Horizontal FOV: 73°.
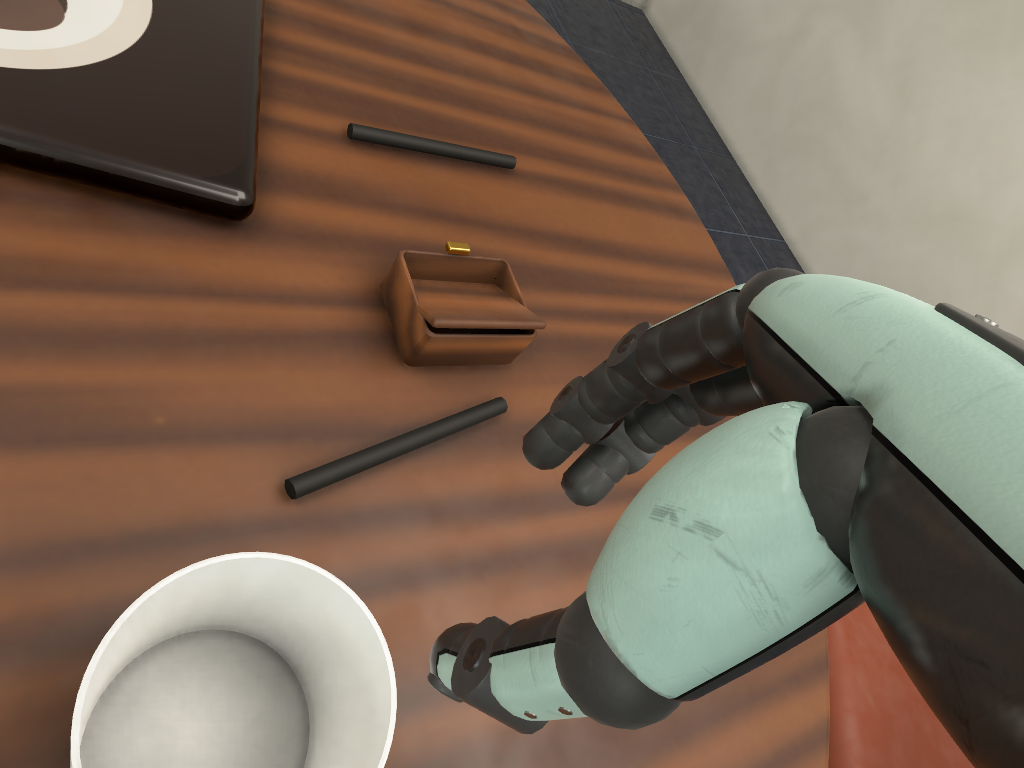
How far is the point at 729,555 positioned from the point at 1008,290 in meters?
2.551

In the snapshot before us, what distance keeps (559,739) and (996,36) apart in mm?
2602

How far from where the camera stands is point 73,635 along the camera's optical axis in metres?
0.287

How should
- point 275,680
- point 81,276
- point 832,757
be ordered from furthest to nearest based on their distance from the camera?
point 832,757 → point 81,276 → point 275,680

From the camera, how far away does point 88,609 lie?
0.295 meters

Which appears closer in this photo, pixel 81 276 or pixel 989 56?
pixel 81 276

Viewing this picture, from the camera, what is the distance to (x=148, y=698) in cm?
28.2

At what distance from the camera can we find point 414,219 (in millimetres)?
533

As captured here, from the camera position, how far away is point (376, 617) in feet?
1.170

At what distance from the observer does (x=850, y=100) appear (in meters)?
2.476

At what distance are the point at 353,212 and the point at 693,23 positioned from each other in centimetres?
303.8

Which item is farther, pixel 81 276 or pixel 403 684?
pixel 81 276

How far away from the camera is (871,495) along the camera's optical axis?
66mm

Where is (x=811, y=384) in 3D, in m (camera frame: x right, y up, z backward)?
(0.036, 0.000, -0.084)

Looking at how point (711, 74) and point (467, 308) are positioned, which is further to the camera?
point (711, 74)

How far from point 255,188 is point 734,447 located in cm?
42.7

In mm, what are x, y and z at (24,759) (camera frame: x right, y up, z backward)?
(-184, -142, -260)

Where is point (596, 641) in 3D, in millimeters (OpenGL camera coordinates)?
(11, -33, -88)

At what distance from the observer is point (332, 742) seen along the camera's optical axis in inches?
11.04

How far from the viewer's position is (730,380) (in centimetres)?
14.3

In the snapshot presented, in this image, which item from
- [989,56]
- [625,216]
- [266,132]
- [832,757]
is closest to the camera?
[266,132]

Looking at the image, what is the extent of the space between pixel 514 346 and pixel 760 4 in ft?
9.490

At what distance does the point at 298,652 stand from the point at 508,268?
0.975 feet
